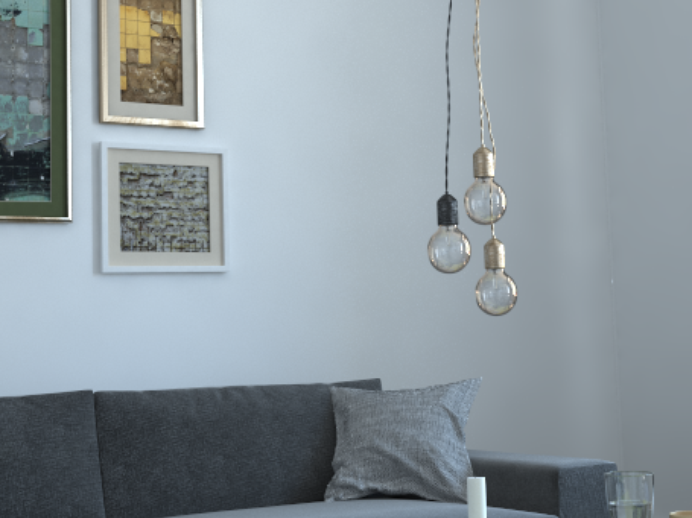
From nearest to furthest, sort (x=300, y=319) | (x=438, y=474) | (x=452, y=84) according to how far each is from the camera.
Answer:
(x=438, y=474)
(x=300, y=319)
(x=452, y=84)

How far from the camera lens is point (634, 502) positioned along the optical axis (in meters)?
2.61

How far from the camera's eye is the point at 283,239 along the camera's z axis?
4475 millimetres

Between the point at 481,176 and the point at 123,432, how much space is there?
5.89 feet

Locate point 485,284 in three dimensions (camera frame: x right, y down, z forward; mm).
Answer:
(240, 44, 2288)

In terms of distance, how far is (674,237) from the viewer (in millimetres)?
4925

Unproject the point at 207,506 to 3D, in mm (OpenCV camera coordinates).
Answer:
(-384, 688, 3780)

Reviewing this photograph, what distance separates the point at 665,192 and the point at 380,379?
1305 mm

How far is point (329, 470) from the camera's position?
3.98 metres

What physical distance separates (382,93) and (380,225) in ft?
1.55

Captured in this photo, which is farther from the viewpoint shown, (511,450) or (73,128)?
(511,450)

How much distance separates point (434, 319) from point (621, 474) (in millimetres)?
2085

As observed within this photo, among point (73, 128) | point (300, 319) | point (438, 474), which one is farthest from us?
point (300, 319)

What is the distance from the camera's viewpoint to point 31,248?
159 inches

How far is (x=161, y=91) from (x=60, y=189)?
47cm

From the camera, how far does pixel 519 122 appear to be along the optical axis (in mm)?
5036

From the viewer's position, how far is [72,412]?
3674mm

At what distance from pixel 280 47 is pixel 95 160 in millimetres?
781

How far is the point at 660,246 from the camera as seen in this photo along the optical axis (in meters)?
4.99

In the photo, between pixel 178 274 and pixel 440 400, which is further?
pixel 178 274

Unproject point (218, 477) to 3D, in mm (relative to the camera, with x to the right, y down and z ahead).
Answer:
(-357, 612, 3800)

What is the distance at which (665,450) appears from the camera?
497 cm

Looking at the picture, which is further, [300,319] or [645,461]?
[645,461]
